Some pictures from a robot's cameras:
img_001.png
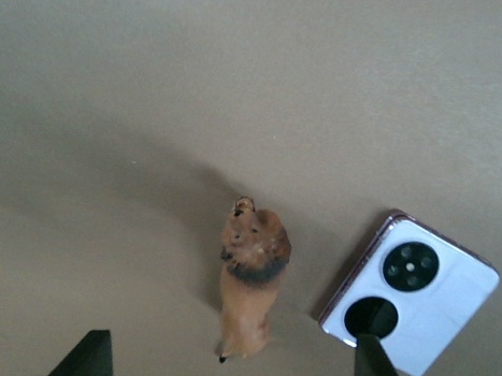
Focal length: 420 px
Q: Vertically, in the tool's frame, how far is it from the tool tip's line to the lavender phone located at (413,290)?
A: 0.6 cm up
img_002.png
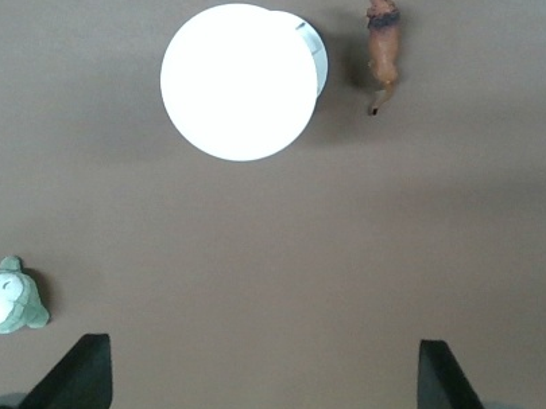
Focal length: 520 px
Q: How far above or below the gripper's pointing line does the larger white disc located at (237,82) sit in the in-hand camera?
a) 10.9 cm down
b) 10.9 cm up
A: b)
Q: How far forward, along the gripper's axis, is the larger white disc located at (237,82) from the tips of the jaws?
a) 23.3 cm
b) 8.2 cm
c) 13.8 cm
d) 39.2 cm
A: a)
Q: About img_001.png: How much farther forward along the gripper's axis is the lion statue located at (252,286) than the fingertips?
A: 2.8 cm
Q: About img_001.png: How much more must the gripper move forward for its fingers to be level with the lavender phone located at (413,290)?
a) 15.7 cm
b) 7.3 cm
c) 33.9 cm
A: b)
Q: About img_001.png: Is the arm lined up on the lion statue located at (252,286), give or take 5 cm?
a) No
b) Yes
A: b)
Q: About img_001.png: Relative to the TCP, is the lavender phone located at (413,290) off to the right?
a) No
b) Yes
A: b)
